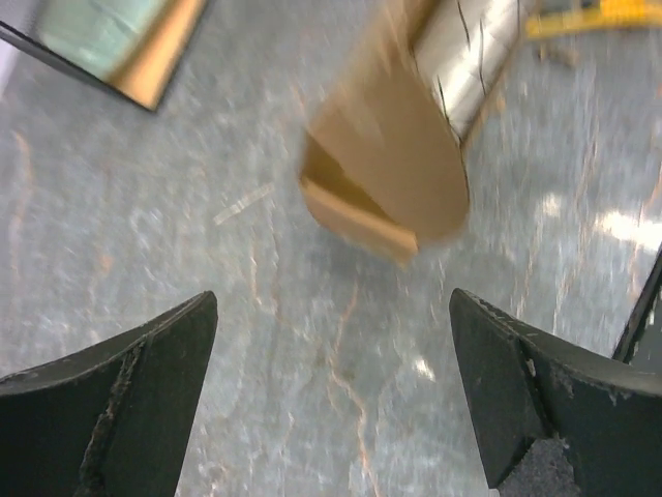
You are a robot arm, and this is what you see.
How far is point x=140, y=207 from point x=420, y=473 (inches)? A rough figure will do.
14 inches
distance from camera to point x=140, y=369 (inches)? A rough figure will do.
4 inches
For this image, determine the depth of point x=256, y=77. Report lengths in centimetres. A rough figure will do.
38 centimetres
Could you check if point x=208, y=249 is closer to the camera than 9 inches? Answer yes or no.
No
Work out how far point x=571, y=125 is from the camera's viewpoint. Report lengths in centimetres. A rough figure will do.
29 centimetres
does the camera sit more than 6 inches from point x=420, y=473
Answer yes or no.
Yes
